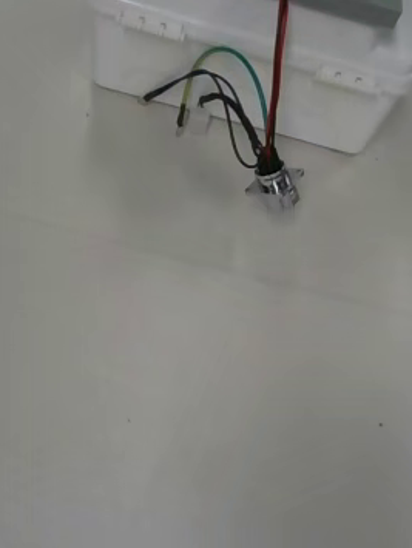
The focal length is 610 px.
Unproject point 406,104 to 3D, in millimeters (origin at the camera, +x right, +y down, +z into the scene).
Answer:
(190, -161, 555)

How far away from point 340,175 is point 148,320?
8.18 inches

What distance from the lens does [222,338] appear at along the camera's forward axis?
41.2 centimetres

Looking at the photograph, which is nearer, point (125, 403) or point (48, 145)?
point (125, 403)

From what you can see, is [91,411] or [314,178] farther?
[314,178]

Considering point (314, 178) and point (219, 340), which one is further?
point (314, 178)

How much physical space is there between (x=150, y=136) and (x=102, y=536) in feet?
0.943

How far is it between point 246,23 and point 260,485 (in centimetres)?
30.0

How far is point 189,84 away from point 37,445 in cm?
27.8

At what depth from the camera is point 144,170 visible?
0.464 meters

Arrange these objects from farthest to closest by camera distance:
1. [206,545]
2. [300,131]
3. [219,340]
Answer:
[300,131] → [219,340] → [206,545]

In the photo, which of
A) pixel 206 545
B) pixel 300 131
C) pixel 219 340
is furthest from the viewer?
pixel 300 131

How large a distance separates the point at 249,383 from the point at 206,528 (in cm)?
9.1

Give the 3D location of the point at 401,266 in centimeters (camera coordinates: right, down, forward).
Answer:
(15.3, -0.6, 46.6)

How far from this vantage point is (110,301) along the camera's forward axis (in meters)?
0.410

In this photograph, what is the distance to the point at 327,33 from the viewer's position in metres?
0.406

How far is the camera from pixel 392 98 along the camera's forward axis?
1.439 ft

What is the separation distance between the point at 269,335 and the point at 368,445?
0.095 meters

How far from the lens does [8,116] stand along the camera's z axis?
465 millimetres

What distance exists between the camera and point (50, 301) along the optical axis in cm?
40.3

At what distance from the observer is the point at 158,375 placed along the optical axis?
393mm

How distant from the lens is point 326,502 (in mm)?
375

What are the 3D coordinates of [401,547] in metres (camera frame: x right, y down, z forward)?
(0.119, 0.165, 0.371)
